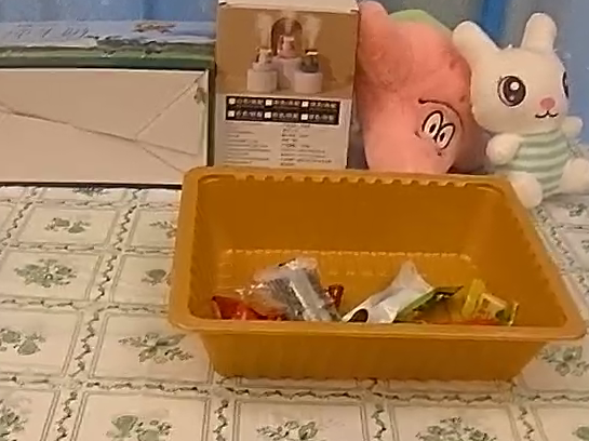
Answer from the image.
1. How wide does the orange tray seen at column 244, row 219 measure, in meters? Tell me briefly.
Around 0.27 m across.
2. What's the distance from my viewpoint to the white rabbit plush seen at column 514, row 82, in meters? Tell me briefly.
0.73 m.
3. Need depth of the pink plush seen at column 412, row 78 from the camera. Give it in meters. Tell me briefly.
Estimated at 0.77 m.
